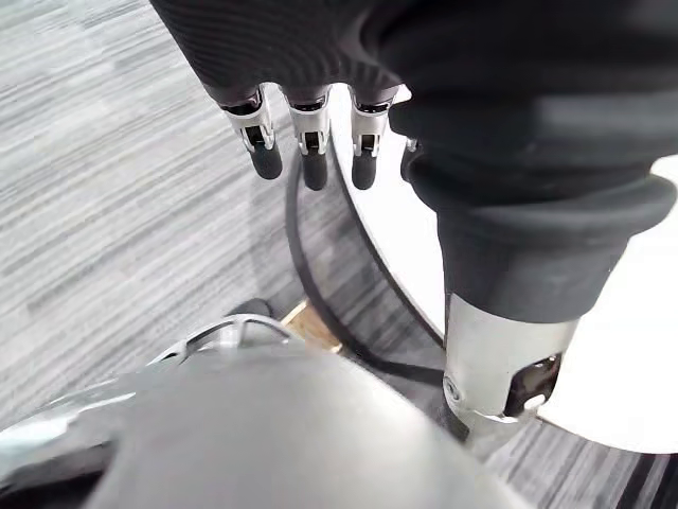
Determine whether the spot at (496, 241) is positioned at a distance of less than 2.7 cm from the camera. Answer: No.
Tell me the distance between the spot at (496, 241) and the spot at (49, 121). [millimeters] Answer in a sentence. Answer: In the real scene, the spot at (496, 241) and the spot at (49, 121) are separated by 765 mm, point to point.
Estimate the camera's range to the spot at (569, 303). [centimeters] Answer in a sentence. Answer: From the lens, the spot at (569, 303) is about 6.7 cm away.
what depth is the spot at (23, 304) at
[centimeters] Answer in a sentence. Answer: The depth of the spot at (23, 304) is 48.7 cm.
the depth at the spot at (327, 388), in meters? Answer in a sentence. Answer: The estimated depth of the spot at (327, 388) from the camera is 0.167 m.
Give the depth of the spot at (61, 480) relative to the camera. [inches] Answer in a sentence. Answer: Relative to the camera, the spot at (61, 480) sits at a depth of 6.8 in.
